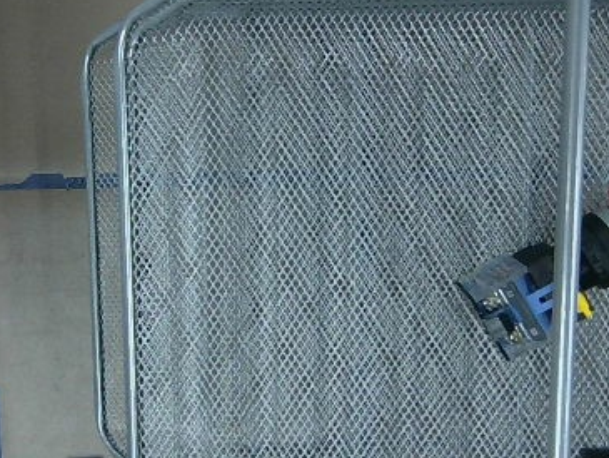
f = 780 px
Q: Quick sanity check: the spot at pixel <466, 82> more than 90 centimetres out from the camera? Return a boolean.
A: False
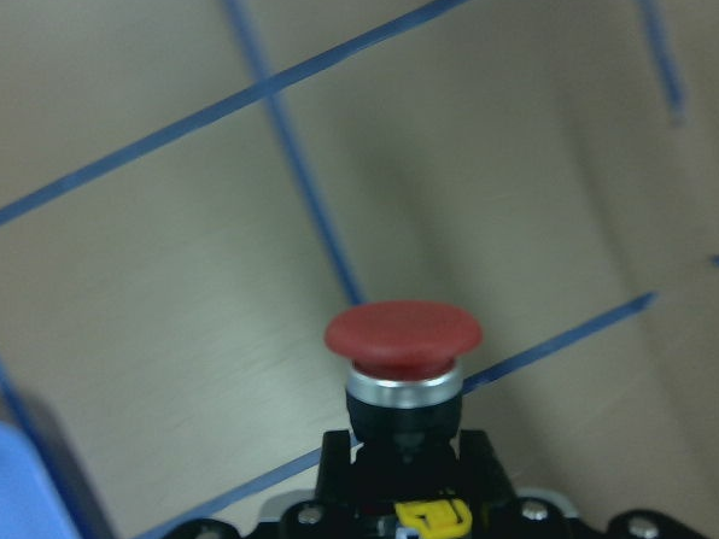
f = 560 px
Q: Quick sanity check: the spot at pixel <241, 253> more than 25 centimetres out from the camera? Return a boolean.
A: True
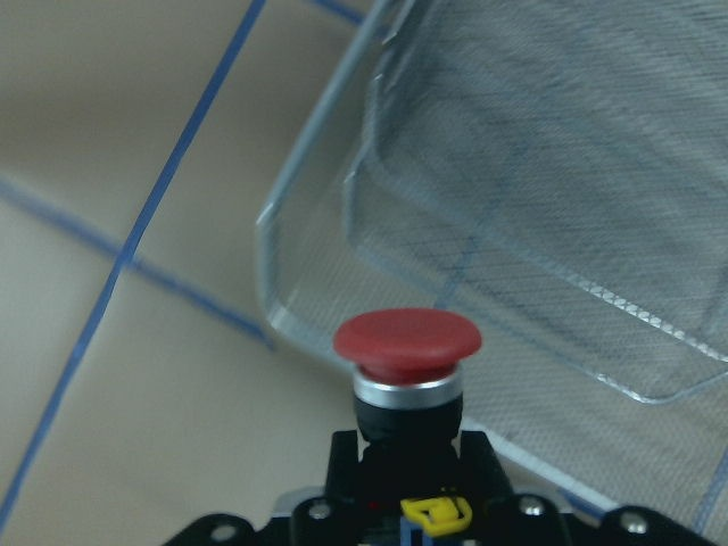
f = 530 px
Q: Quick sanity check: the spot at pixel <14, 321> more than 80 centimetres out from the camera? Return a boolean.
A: False
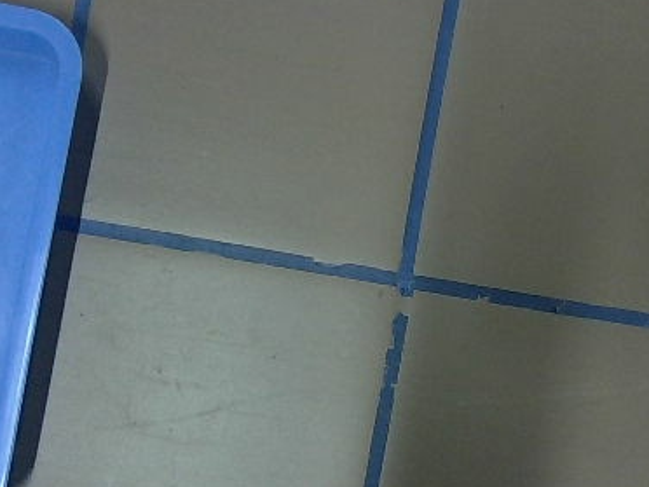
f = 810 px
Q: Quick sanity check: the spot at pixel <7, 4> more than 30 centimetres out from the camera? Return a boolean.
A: True
